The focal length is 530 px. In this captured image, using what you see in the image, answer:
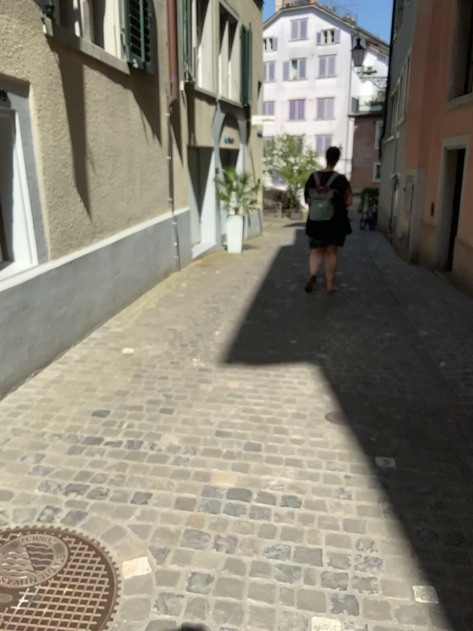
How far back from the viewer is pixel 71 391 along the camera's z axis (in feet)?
10.4

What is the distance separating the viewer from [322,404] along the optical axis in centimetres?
315

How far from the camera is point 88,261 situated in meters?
4.45

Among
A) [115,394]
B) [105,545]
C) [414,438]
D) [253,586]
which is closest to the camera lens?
[253,586]

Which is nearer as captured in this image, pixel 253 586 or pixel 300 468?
pixel 253 586

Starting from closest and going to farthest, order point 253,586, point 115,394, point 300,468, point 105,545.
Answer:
1. point 253,586
2. point 105,545
3. point 300,468
4. point 115,394

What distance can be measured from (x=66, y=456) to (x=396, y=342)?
284 cm

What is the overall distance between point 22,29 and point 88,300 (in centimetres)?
200

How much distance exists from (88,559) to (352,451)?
1.34m

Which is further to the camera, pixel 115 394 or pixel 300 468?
pixel 115 394

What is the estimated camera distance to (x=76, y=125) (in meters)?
4.18

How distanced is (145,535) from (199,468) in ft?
1.63

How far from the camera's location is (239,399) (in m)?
3.18

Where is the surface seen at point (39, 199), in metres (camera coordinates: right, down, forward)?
(-1.33, -0.76, 3.56)

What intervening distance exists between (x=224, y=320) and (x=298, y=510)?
9.48 feet

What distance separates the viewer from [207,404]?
10.2 ft

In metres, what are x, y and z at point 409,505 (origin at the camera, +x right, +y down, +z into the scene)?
(0.71, 0.79, 2.19)

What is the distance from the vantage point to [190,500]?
7.17 feet

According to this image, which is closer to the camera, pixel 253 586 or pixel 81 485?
pixel 253 586

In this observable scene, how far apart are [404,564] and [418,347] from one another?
2.58 m

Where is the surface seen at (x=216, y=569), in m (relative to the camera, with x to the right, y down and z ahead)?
(-0.07, 0.87, 1.81)

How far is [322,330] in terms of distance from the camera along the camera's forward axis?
4.63 m

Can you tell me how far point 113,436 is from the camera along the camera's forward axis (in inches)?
105
